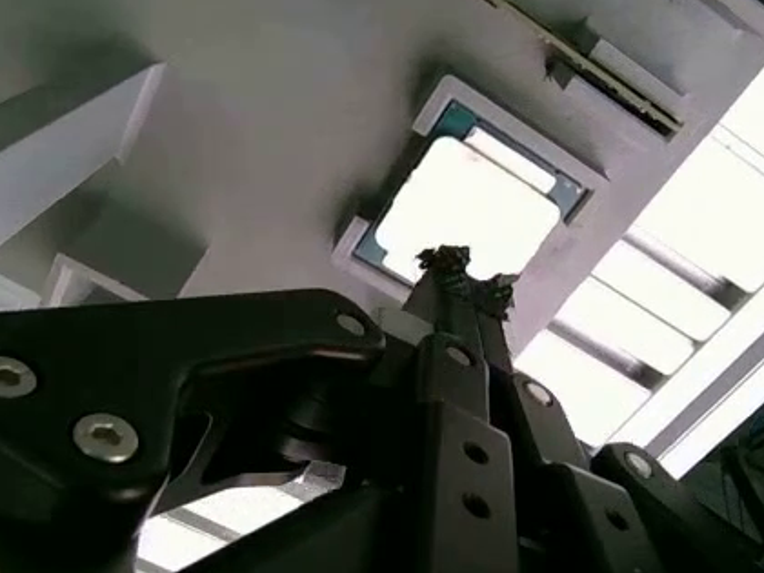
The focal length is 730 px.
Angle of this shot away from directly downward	28°
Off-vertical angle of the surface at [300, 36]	90°
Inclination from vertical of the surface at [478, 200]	86°
